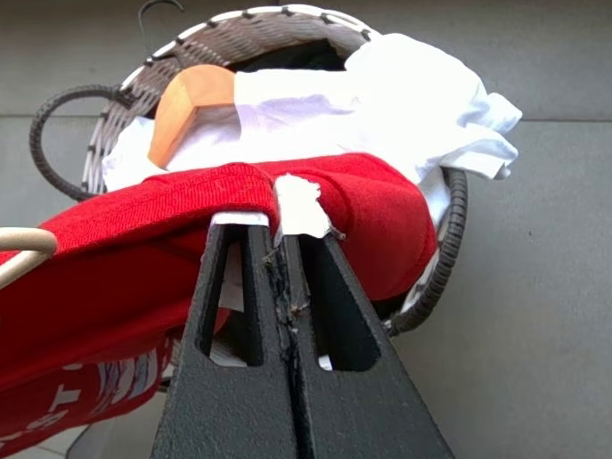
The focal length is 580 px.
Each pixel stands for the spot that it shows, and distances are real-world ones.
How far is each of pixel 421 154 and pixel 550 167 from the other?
15.90 inches

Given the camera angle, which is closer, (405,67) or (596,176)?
(405,67)

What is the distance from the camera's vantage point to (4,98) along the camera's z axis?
1.047 meters

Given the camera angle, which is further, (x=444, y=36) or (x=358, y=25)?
(x=444, y=36)

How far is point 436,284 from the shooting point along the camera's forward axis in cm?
41.5

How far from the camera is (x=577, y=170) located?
77.9cm

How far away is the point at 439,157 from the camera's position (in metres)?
0.446

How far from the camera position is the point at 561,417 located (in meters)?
0.768

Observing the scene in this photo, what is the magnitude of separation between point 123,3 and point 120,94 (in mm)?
479

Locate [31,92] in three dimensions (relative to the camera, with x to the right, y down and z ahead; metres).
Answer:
(-0.519, -0.260, 1.028)

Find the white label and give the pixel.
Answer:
(298, 207)

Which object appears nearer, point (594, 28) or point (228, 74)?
point (228, 74)

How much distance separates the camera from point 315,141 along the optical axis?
19.99 inches

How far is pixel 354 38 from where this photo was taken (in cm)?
52.2

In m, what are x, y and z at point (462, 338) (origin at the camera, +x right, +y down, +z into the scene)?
(0.202, 0.142, 0.806)

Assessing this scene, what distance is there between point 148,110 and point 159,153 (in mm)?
81

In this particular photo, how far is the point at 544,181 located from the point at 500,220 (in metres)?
0.072

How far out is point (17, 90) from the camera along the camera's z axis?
40.90 inches
